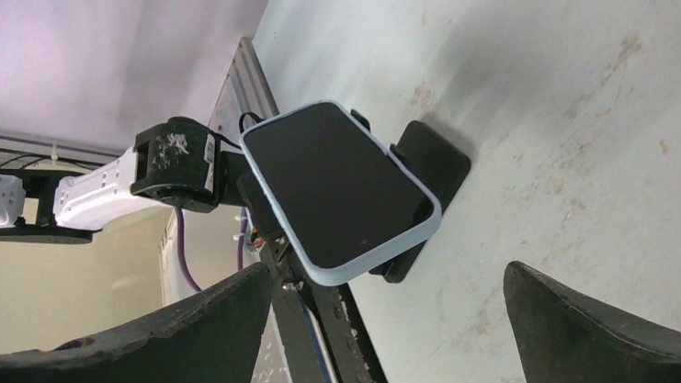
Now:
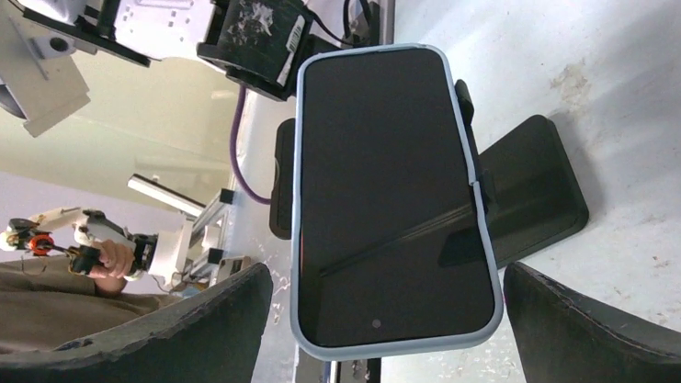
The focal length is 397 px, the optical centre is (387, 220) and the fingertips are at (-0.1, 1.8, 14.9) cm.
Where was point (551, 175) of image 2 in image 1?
[435, 151]
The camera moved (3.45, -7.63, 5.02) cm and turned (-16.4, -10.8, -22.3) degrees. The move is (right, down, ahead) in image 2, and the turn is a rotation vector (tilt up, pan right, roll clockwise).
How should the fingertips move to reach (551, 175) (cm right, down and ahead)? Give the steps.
In image 1: (435, 151)
Lens distortion: small
Corrected for the turn = (435, 151) rotated by (16.4, 10.8, 22.3) degrees = (571, 64)
Disparity in y = 64 - 175 = -111 px
Pixels from centre = 64 - 220 = -156 px
Depth = (focal length * move down - pixels from centre * move ahead) / disparity = (397 * (-7.63) - (-156) * 5.02) / (-111) = (-3029.11 - (-783.12)) / (-111) = -2245.99 / (-111) = 20.2 cm
Right of the camera = (x - centre x) * depth / focal length = (551 - 387) * 20.2 / 397 = 8.3 cm
Down from the camera = (y - centre y) * depth / focal length = (175 - 220) * 20.2 / 397 = -2.3 cm
Offset = (right, down, depth) - fingertips = (8.3, -2.3, 20.2) - (-0.1, 1.8, 14.9) = (8.4, -4.1, 5.3) cm
Between the fingers? no
